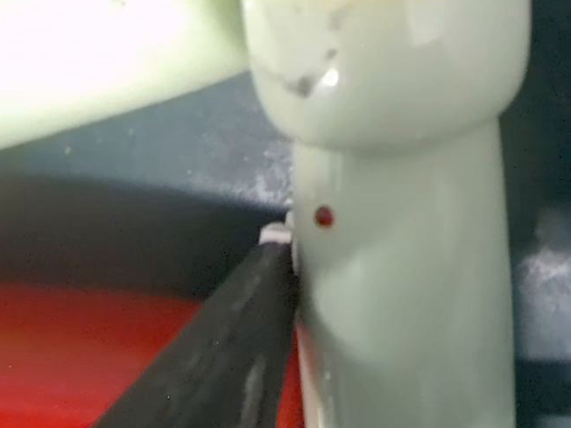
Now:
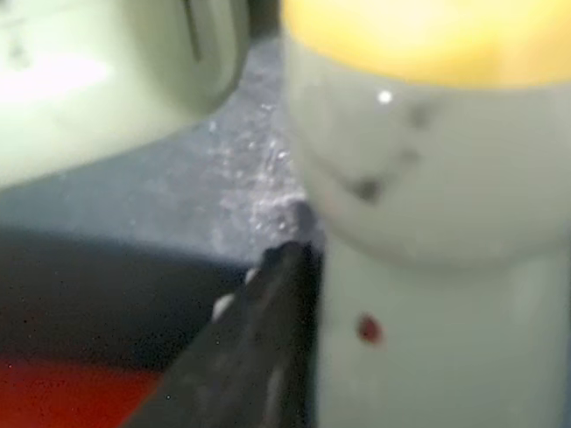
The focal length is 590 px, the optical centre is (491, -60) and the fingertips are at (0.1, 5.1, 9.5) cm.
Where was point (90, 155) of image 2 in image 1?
[163, 92]
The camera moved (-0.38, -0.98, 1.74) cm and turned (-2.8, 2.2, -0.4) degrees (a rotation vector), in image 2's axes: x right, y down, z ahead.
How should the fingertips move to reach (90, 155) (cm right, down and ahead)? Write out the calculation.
Same point in image 1: (163, 92)
Lens distortion: small
With the camera's turn undone = (163, 92) rotated by (2.8, -2.2, 0.4) degrees = (136, 62)
Shift in y = 62 - 155 = -93 px
Pixels from centre = 62 - (-60) = 122 px
Depth = (focal length × move down - pixels from centre × move ahead) / shift = (590 × (-0.98) - 122 × 1.74) / (-93) = (-578.2 - 212.28) / (-93) = -790.48 / (-93) = 8.5 cm
Right of the camera ≈ -5.8 cm
Down from the camera ≈ 2.9 cm
From the fingertips = (right, down, depth) - fingertips = (-5.8, 2.9, 8.5) - (0.1, 5.1, 9.5) = (-5.9, -2.2, -1.0) cm
Would closing now pinch that exact spot? no
